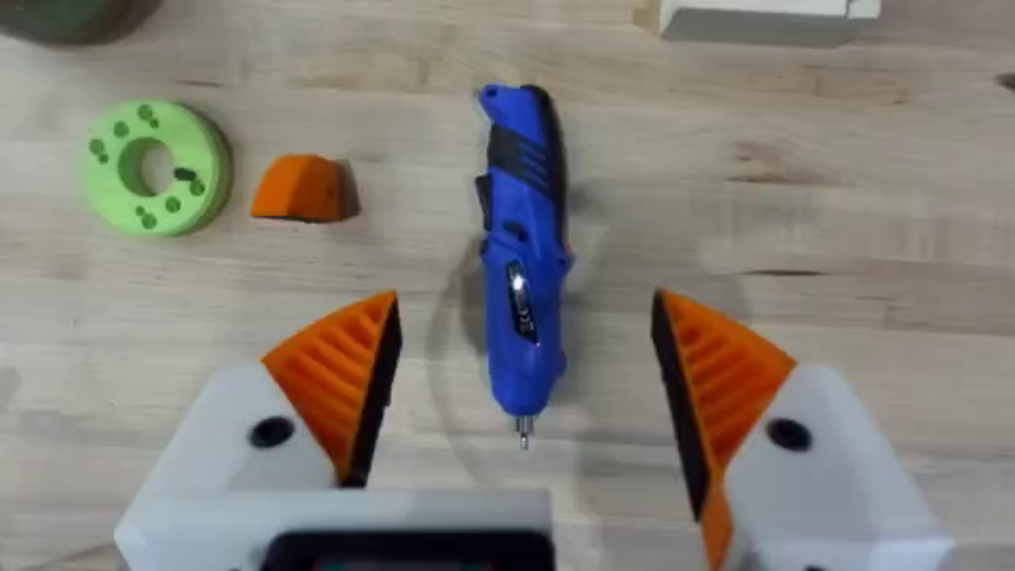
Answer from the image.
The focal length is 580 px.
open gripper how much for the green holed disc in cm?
9.0 cm
